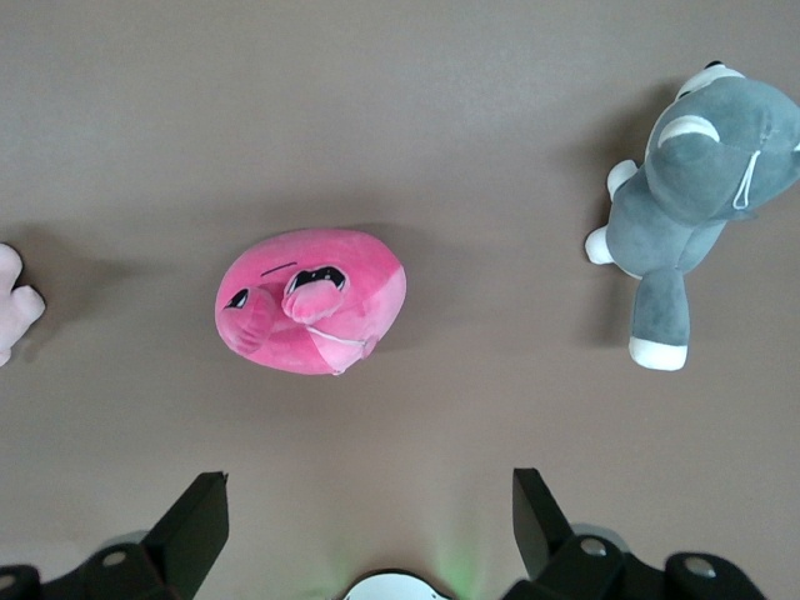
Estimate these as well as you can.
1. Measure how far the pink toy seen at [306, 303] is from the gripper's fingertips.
The separation between the fingertips and the pink toy seen at [306, 303] measures 22.0 cm.
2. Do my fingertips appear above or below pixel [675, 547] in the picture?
The fingertips appear above pixel [675, 547] in the picture.
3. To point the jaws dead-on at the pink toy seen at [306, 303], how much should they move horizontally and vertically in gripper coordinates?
To line the gripper up with the pink toy seen at [306, 303] in its own frame, it should move 6.0 cm left and 3.5 cm up.
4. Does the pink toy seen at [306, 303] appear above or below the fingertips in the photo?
In the photo, the pink toy seen at [306, 303] is above the fingertips.
